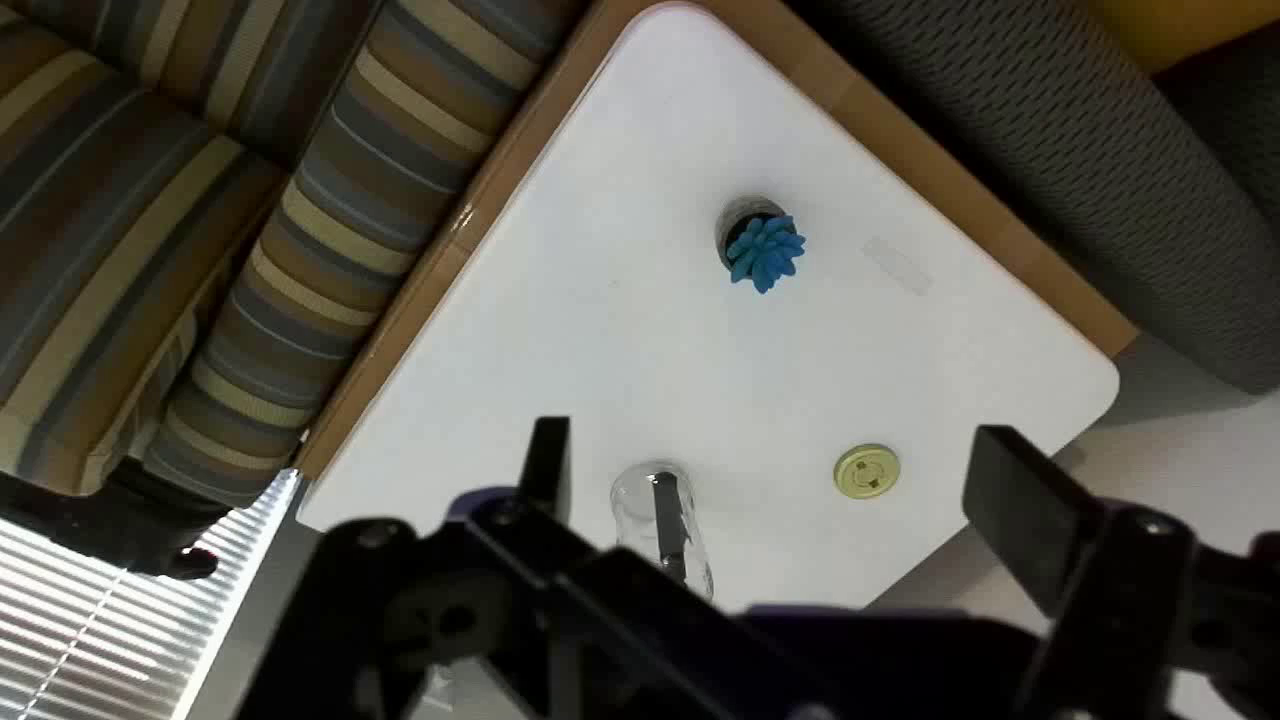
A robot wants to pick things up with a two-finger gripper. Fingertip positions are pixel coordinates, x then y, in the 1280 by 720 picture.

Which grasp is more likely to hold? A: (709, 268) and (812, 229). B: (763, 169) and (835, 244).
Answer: A

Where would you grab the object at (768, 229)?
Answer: [[712, 269], [805, 215]]

